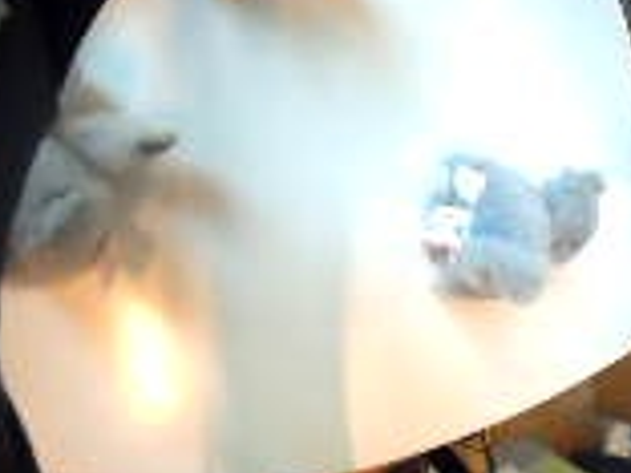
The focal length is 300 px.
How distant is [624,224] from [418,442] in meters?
0.38

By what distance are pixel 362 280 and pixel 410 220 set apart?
56mm

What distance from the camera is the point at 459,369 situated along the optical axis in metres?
0.21

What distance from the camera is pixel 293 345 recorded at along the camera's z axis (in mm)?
194

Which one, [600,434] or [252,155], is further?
[600,434]

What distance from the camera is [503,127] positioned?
0.745 feet

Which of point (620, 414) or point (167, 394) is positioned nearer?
point (167, 394)

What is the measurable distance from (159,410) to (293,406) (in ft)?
0.30

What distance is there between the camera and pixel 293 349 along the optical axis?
19.4 cm

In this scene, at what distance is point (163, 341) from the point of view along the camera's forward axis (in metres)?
0.18

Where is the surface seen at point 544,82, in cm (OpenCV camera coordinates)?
(21.9, -16.9, 23.8)

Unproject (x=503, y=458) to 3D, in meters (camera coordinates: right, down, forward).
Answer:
(0.765, 0.969, 0.926)

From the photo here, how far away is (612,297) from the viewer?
25.4 centimetres

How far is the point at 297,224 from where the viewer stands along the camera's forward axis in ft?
0.65

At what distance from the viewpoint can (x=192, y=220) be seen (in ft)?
0.61

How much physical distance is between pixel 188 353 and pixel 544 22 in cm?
46.5

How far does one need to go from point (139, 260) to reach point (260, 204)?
3.26 inches

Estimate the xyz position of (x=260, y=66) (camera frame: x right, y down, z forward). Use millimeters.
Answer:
(-41, -113, 196)

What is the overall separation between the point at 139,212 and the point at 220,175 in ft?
0.18

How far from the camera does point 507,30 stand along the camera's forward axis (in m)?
0.23
